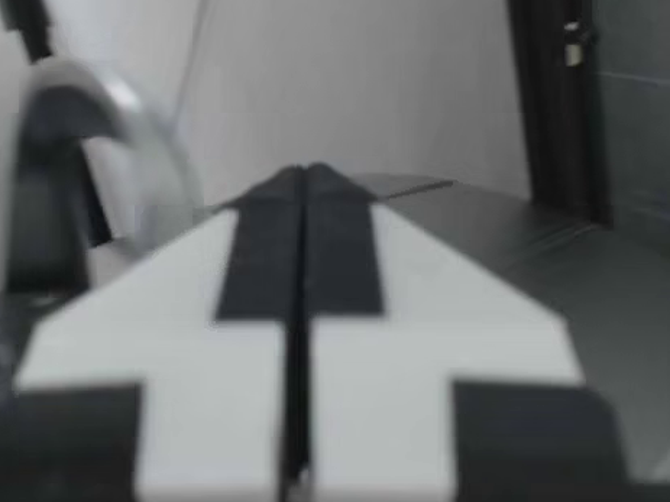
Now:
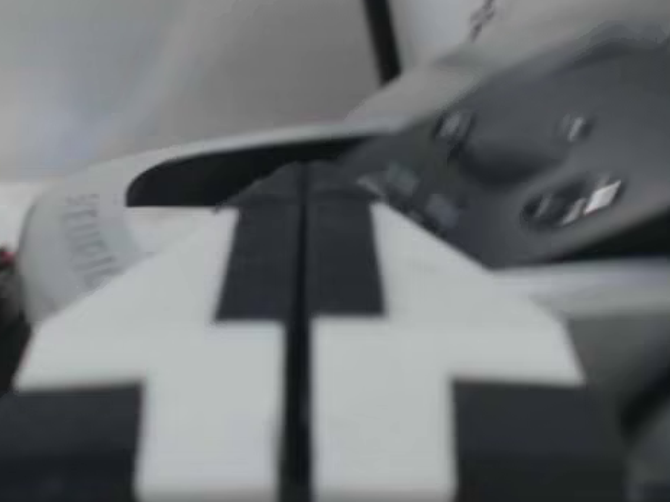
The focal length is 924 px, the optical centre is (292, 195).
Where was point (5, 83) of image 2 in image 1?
out of view
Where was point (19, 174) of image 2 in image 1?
out of view
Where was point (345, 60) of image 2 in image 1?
hidden
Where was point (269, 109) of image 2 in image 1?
out of view
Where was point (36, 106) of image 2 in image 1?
out of view
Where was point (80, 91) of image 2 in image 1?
out of view
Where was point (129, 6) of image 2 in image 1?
out of view
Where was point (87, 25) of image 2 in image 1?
out of view
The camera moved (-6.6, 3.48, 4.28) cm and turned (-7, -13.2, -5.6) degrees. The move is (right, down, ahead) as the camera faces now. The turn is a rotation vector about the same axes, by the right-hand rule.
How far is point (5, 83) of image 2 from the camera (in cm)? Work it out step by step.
Match in image 1: out of view, so can't triangulate
Estimated depth ≈ 87.0 cm
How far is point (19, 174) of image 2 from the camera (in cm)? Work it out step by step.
Match in image 1: out of view, so can't triangulate
Estimated depth ≈ 93.4 cm
